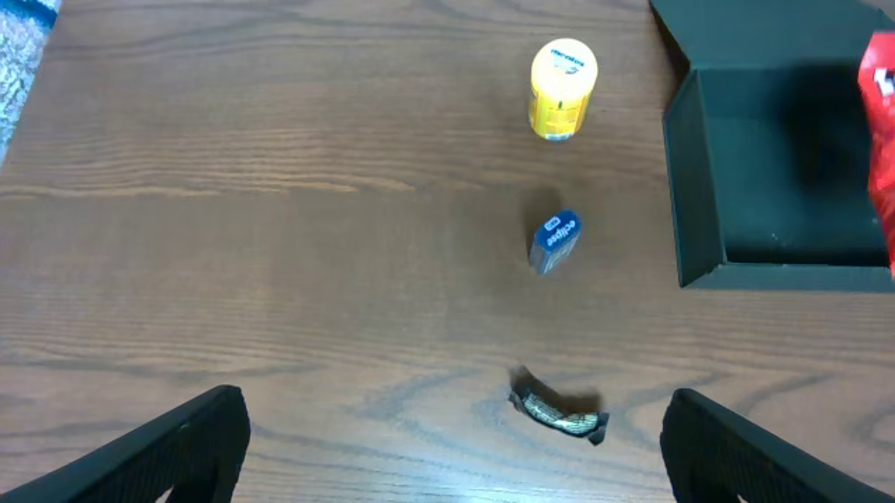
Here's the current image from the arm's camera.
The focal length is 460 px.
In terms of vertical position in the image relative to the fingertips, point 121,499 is further down.
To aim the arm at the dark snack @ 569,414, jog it 97 mm right and 209 mm down.
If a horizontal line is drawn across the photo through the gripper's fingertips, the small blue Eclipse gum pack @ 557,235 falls above it.
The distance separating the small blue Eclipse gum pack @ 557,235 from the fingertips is 283 mm.
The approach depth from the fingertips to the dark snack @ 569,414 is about 202 mm.
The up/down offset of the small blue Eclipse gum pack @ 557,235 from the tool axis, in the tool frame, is 75 mm down.
